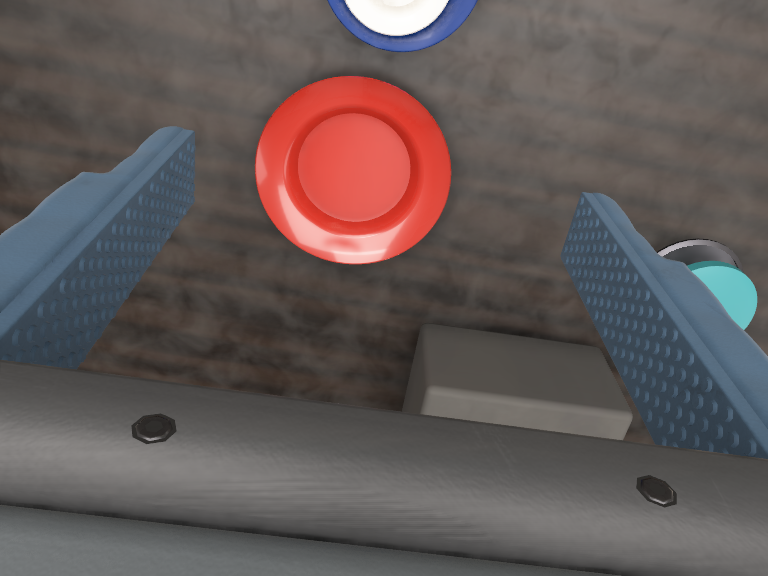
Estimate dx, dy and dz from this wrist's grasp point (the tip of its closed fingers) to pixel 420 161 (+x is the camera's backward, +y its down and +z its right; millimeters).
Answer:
(-436, -97, 36)

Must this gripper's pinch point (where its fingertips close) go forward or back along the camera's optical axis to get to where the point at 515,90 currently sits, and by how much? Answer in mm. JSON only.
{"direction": "forward", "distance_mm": 420}

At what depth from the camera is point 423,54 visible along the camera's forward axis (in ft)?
2.00

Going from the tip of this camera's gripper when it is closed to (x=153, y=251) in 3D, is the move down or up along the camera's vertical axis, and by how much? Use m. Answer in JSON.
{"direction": "down", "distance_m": 0.020}

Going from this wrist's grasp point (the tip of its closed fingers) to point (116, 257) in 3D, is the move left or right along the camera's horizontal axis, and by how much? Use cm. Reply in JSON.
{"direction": "left", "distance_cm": 6.0}

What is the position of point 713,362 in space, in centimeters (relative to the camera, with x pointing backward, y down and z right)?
(-12.5, 1.5, 6.4)

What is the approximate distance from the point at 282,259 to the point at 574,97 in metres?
0.35

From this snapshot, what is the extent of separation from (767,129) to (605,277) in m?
0.59

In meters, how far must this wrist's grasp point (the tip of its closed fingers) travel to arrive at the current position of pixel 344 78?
0.42

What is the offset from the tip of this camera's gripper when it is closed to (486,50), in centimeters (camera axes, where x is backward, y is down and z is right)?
(-40.2, -19.6, 9.6)

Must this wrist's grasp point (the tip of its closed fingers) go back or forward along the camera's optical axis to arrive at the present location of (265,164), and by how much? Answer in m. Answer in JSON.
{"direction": "forward", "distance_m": 0.432}

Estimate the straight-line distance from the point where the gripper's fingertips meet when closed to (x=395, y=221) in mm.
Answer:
471

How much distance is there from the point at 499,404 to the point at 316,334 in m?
0.24

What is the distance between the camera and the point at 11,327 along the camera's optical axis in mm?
101

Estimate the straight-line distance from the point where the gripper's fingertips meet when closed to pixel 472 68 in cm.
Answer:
45.7

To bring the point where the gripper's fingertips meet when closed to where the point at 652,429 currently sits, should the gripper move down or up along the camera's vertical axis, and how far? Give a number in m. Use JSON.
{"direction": "down", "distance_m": 0.060}

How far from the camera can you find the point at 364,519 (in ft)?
0.21

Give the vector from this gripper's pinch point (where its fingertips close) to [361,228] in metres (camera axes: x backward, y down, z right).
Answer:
(-0.480, -0.034, -0.025)

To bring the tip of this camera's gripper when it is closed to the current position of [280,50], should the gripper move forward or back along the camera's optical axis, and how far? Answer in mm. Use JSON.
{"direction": "forward", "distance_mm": 404}

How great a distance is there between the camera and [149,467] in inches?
2.63
